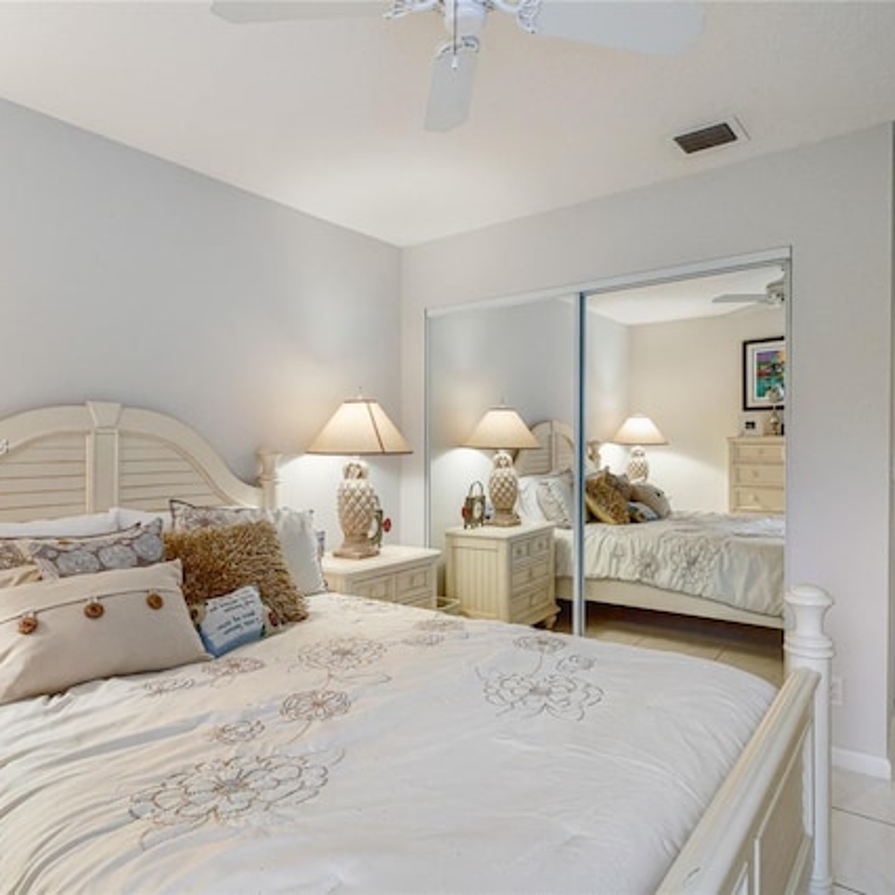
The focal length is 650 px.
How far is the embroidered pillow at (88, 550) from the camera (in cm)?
184.3
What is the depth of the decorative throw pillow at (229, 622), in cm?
190.1
